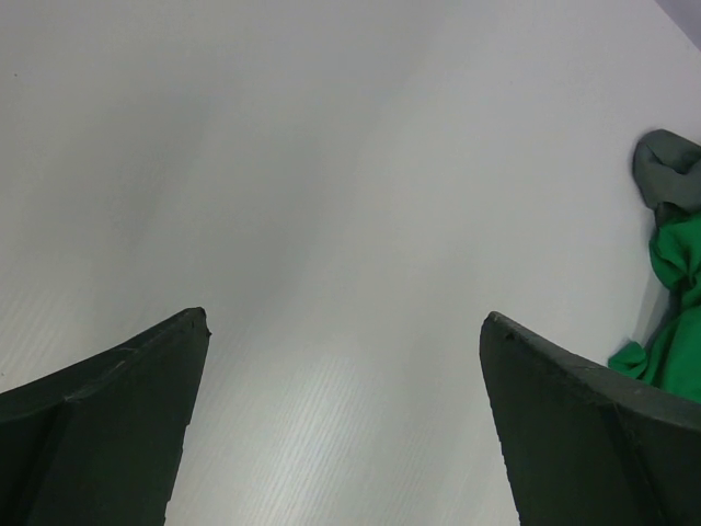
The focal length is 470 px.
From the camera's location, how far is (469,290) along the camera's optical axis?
40.1cm

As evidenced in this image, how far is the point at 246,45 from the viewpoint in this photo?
1.091 feet

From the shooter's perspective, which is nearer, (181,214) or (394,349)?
(181,214)

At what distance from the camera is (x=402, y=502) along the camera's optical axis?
368 mm

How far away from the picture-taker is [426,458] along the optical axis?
378 mm

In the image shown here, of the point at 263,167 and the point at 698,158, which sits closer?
the point at 263,167

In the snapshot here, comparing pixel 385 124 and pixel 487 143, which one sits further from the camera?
pixel 487 143

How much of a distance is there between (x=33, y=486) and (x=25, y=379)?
0.252 meters

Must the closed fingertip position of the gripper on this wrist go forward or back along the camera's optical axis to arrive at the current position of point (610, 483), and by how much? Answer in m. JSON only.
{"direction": "back", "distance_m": 0.072}

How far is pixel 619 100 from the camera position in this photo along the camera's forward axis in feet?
1.596

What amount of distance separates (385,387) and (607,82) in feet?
1.248

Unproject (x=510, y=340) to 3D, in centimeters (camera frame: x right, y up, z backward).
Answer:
(4.1, -2.0, -12.2)

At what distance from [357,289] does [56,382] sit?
0.279 metres

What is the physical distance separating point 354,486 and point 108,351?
0.957 ft

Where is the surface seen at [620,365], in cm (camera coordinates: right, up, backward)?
(26.5, -10.1, -46.8)

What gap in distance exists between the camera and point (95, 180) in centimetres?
29.0

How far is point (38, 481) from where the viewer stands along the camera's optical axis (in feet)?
0.223

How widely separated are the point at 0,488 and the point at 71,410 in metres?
0.016

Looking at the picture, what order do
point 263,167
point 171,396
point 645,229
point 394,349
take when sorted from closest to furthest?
point 171,396, point 263,167, point 394,349, point 645,229

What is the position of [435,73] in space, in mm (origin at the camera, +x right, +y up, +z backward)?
(71, 158, -396)

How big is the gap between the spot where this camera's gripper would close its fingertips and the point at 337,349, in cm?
20.7

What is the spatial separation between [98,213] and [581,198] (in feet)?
1.366

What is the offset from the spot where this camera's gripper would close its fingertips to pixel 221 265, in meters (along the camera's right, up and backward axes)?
(-0.084, 0.017, -0.170)

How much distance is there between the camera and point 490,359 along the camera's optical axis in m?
0.138

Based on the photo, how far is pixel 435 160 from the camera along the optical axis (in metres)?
0.392

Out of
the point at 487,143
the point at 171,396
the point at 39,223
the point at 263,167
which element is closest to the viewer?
the point at 171,396

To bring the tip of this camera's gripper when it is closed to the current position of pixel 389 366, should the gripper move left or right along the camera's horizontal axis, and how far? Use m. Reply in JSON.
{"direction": "right", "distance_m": 0.034}
